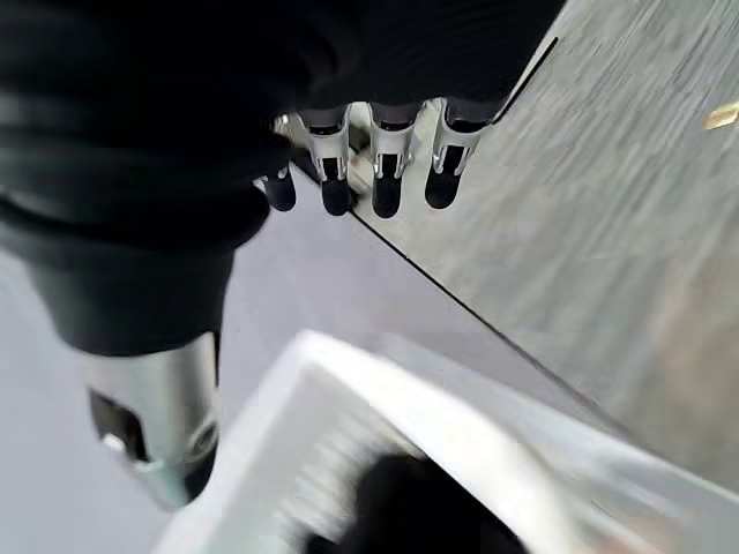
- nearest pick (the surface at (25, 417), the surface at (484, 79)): the surface at (484, 79)
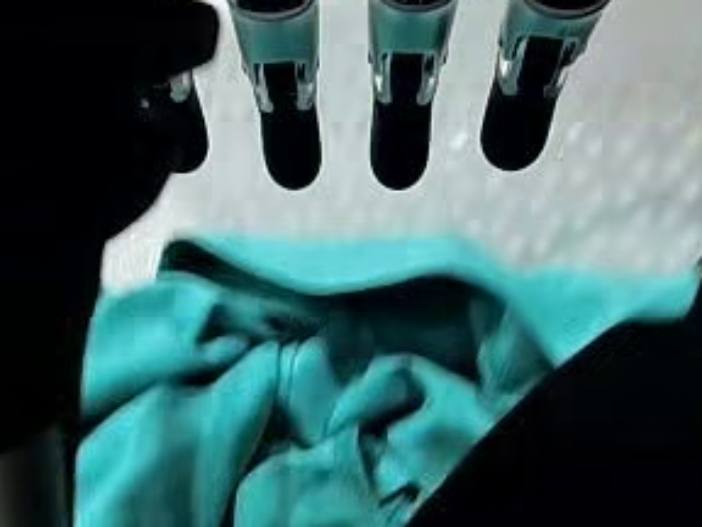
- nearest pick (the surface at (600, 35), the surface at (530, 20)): the surface at (530, 20)
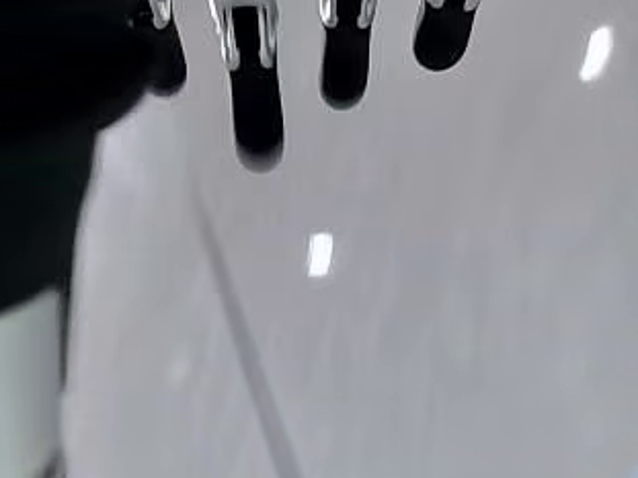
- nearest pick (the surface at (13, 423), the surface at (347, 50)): the surface at (13, 423)
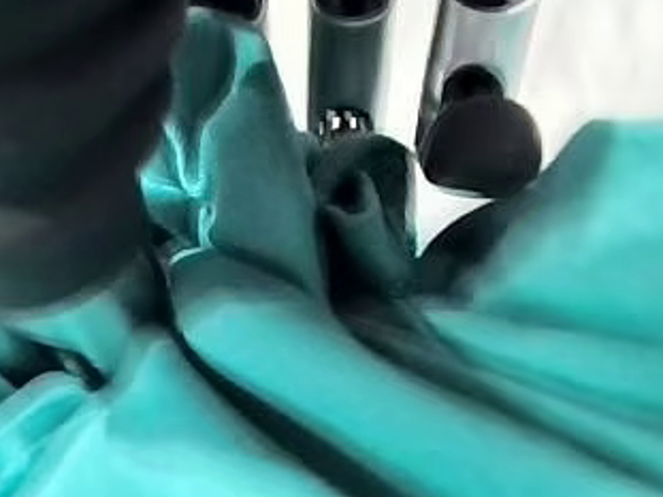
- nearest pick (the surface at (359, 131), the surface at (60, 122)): the surface at (60, 122)
